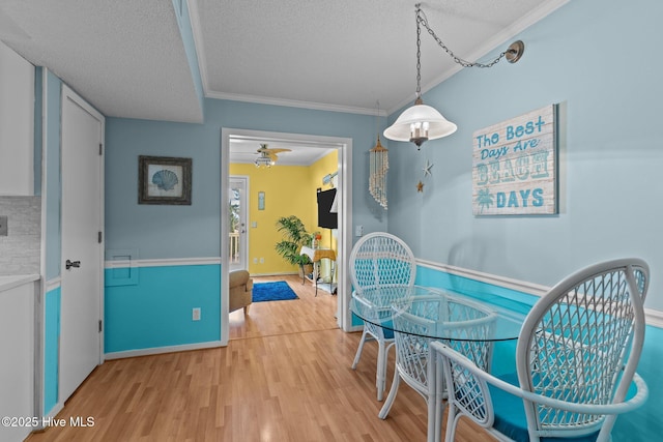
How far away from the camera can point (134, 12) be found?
4.67ft

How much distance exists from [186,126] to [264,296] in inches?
115

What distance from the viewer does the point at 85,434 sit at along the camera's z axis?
1.86 meters

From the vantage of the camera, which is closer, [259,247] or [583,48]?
[583,48]

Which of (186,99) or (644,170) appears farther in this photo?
(186,99)

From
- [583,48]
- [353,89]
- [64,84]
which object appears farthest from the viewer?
[353,89]

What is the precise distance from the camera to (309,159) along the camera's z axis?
658 centimetres

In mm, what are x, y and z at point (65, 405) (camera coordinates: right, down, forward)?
(-1738, 1206, 2141)

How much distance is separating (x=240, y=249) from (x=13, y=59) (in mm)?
5242

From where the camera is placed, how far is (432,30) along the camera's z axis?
209cm

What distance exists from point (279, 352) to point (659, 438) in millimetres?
2442

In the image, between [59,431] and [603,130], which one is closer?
[603,130]

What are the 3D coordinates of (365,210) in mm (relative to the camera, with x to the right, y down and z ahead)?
(366, -113, 3559)

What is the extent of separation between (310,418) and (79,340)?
5.83ft

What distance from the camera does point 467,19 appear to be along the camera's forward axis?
6.50 ft

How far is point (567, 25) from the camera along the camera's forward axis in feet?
5.71

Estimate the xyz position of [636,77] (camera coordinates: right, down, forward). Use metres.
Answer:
(1.35, -0.64, 1.45)

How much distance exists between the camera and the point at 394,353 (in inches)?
115

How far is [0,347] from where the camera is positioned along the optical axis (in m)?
1.62

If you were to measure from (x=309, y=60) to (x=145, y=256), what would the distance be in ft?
7.13

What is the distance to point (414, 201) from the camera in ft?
10.2

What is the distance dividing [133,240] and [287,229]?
3850 mm

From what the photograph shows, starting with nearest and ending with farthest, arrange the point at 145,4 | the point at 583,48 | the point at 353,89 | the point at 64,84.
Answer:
the point at 145,4
the point at 583,48
the point at 64,84
the point at 353,89
